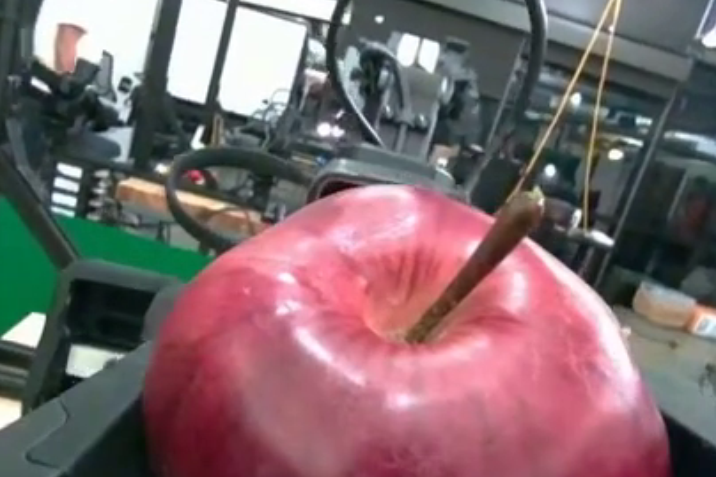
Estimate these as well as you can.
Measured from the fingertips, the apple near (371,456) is 0.055m away.
